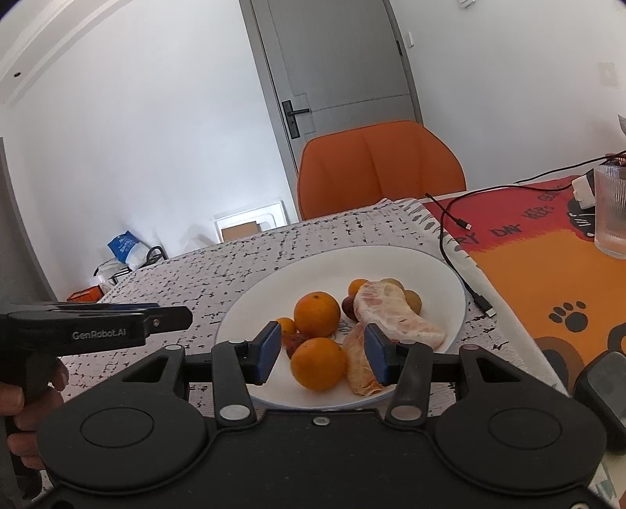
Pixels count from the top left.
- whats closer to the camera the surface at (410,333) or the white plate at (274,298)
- The surface at (410,333)
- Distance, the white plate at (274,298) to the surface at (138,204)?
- About 1939 millimetres
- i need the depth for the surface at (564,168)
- About 545 millimetres
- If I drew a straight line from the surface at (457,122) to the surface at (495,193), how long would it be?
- About 891 millimetres
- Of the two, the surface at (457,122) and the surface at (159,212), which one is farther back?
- The surface at (159,212)
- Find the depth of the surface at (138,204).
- About 1729 millimetres
